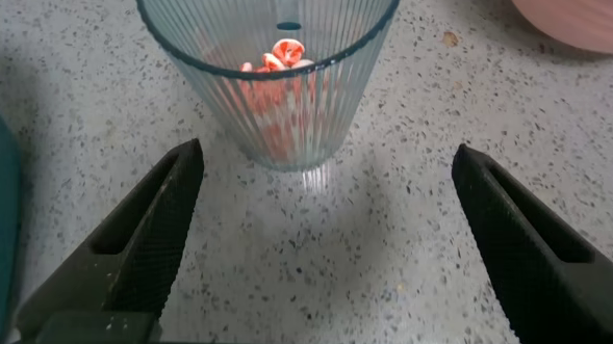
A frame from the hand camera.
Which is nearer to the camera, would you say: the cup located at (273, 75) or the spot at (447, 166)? Looks like the cup located at (273, 75).
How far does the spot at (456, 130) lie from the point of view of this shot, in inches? Around 7.7 in.
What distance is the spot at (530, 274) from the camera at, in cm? About 8.2 cm.
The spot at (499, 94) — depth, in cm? Roughly 20.3 cm from the viewpoint.
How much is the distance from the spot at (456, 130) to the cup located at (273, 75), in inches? Estimated: 5.6 in.
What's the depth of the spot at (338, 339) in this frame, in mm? The depth is 165 mm.
